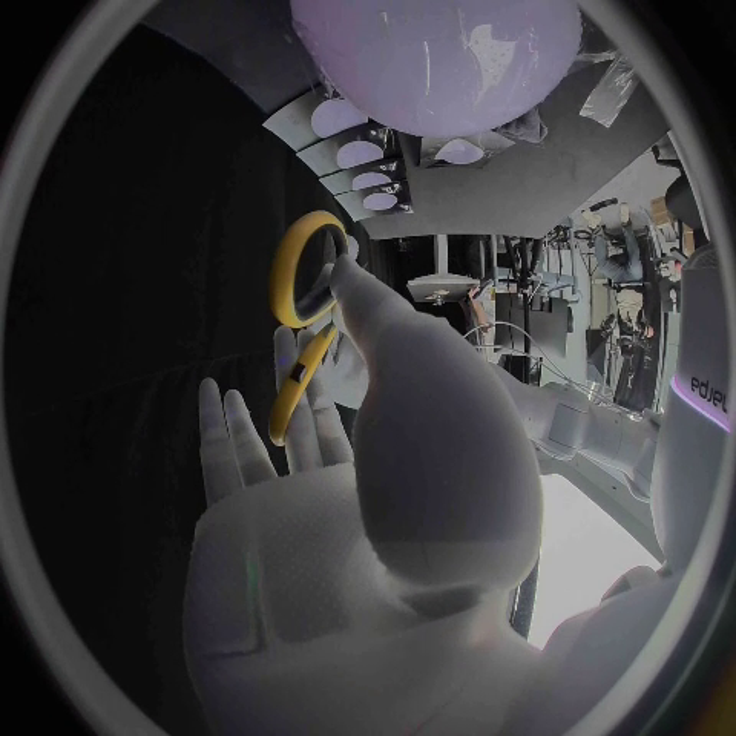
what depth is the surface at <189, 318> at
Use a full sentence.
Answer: The distance from the camera to the surface at <189, 318> is 38.8 centimetres.
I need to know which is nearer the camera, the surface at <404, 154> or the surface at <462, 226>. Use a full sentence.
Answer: From the camera's viewpoint, the closer of the surface at <404, 154> and the surface at <462, 226> is the surface at <404, 154>.
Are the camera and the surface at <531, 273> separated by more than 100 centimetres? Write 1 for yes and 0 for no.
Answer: 0
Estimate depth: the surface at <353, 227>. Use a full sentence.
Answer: The image puts the surface at <353, 227> at a depth of 140.3 centimetres.
